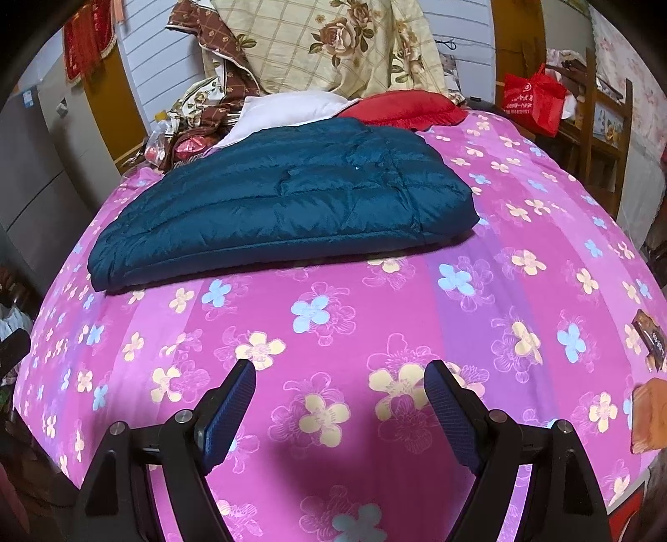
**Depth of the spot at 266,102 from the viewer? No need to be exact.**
644 mm

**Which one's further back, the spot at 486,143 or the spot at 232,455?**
The spot at 486,143

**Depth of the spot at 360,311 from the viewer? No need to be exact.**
225 mm

